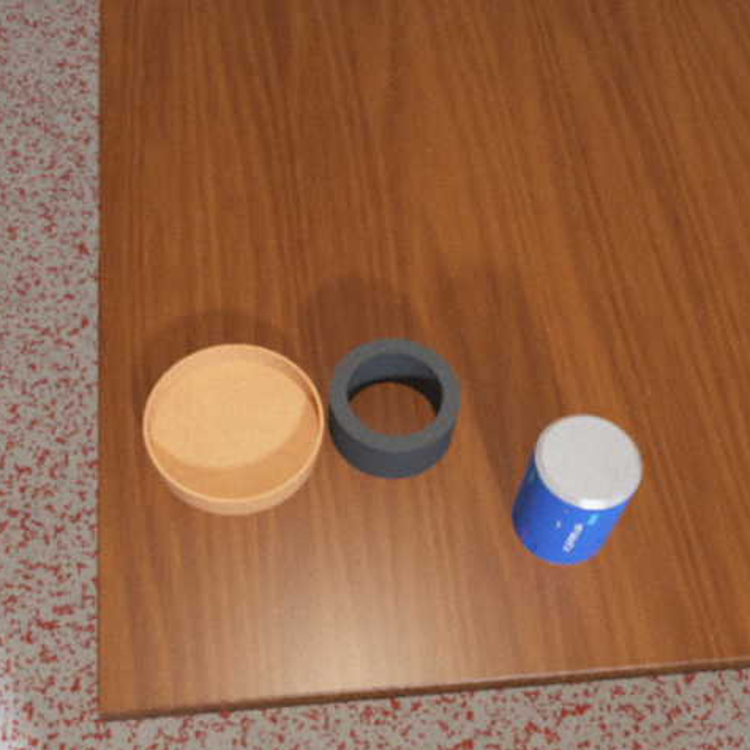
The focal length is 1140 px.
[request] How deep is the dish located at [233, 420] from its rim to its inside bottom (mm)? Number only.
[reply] 20
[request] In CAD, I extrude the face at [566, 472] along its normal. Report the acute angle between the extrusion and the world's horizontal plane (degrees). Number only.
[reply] 90
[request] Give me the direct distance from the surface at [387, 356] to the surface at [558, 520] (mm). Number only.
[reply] 196
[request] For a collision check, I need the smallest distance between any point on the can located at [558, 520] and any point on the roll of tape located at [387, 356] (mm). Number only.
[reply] 66
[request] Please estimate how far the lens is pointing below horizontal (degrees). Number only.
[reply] 59
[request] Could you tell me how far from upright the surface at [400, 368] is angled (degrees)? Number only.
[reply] 0
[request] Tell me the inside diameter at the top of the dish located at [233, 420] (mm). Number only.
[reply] 138
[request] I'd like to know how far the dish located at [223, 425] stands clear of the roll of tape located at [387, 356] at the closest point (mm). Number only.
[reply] 5
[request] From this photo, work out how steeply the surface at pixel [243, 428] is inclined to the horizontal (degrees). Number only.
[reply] 0
